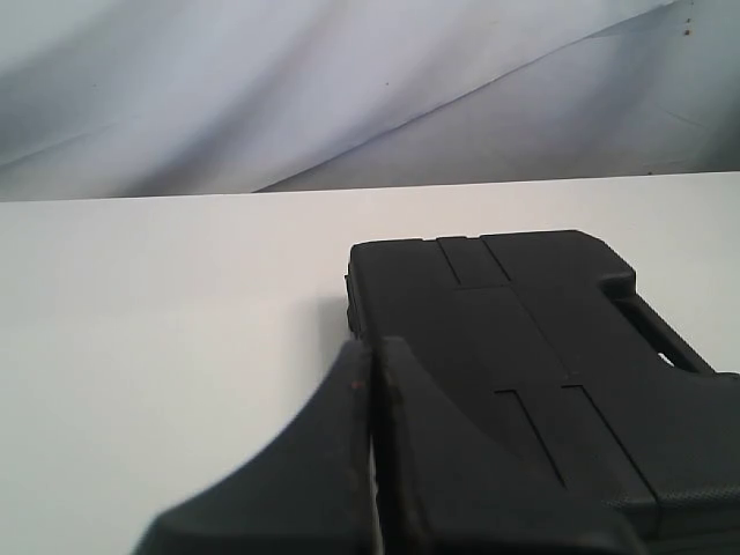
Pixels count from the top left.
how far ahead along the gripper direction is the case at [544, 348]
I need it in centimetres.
19.5
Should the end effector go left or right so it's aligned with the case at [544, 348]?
right
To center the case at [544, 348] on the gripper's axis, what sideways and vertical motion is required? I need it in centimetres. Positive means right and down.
[10.2, 10.0]
